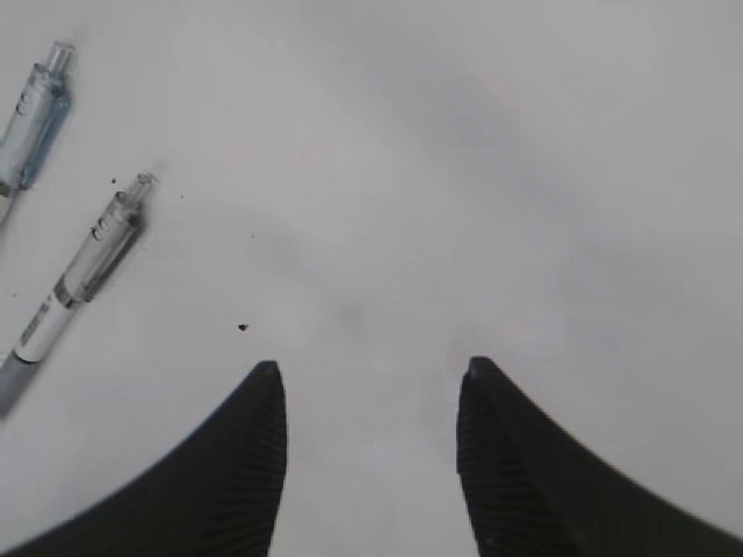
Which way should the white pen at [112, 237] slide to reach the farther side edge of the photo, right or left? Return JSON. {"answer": "right"}
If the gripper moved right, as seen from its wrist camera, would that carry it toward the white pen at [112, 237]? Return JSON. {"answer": "no"}
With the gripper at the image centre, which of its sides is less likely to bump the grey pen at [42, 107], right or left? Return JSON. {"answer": "right"}
